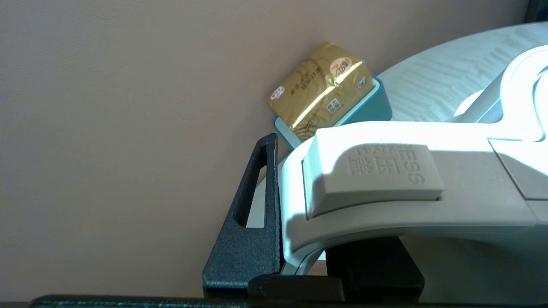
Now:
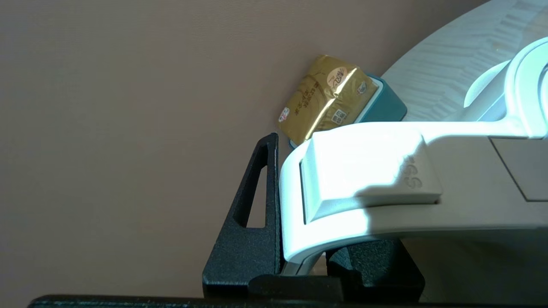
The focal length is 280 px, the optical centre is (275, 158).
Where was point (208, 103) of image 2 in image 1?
[206, 61]
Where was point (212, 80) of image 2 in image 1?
[217, 38]
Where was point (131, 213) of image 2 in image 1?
[96, 161]
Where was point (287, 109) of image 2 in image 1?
[281, 88]
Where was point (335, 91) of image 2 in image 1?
[336, 80]
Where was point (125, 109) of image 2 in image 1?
[117, 44]
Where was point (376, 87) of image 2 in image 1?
[373, 86]
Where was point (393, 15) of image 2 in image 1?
[398, 22]
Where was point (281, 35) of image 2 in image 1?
[295, 10]
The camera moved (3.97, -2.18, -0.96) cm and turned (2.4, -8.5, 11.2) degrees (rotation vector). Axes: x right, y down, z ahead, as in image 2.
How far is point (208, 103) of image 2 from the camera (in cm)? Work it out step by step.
Same point in image 1: (206, 61)
Lens distortion: small
With the camera's turn undone = (206, 61) rotated by (-2.4, 8.5, -11.2) degrees = (234, 87)
Parallax in x = 234 − 208 = 26 px
Pixels from centre = 234 − 275 = -41 px
Depth = (focal length × move right − pixels from centre × move ahead) ÷ parallax = (280 × 3.97 − (-41) × (-0.96)) ÷ 26 = (1111.6 − 39.36) ÷ 26 = 1072.24 ÷ 26 = 41.2 cm
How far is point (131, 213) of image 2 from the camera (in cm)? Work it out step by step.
Same point in image 1: (96, 161)
Lens distortion: small
With the camera's turn undone = (96, 161) rotated by (-2.4, 8.5, -11.2) degrees = (154, 200)
Parallax in x = 154 − 131 = 23 px
Pixels from centre = 154 − 275 = -121 px
Depth = (focal length × move right − pixels from centre × move ahead) ÷ parallax = (280 × 3.97 − (-121) × (-0.96)) ÷ 23 = (1111.6 − 116.16) ÷ 23 = 995.44 ÷ 23 = 43.3 cm
